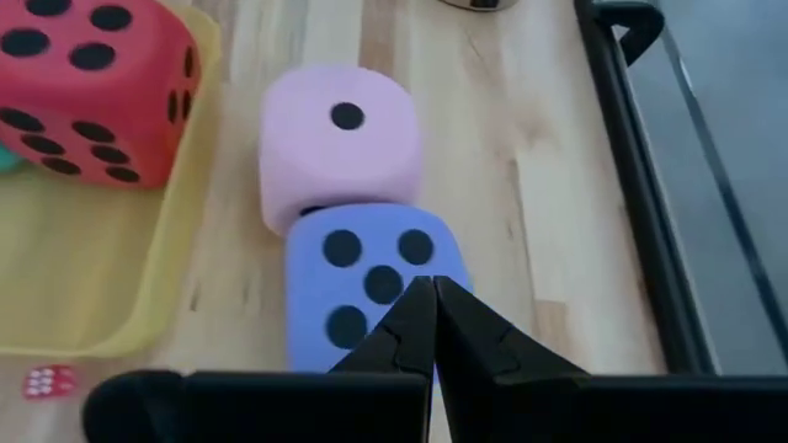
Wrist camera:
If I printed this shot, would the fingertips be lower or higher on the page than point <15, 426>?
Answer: higher
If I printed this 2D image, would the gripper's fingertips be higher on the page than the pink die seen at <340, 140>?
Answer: no
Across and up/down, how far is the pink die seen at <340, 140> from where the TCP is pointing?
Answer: 3.7 cm to the left, then 2.5 cm up
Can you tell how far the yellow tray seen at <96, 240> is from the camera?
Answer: roughly 22.2 cm
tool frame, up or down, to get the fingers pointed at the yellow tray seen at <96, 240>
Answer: down
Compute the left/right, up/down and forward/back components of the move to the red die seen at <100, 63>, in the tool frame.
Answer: 14.2 cm to the left, then 6.0 cm up, then 9.4 cm forward
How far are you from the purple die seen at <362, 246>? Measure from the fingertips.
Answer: roughly 6.8 cm
